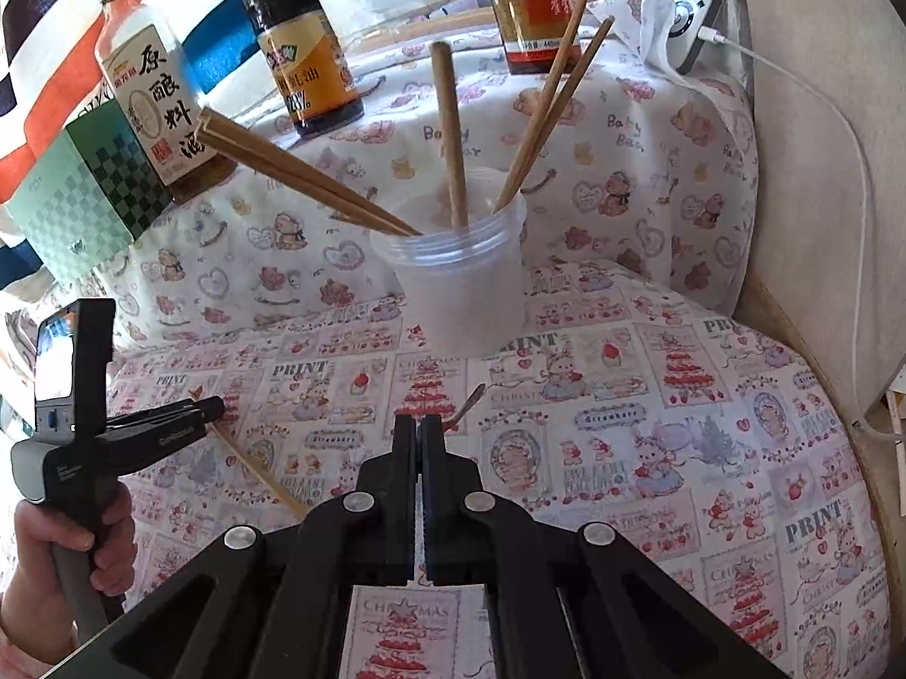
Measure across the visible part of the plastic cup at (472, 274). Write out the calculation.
Physical span ≈ 12.1 cm
Edge pixels: (434, 192), (505, 344)
Span in the image = √((505 − 434)² + (344 − 192)²) = 168 px
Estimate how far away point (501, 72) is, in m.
0.268
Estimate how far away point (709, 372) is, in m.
0.197
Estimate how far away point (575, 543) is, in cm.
6.5
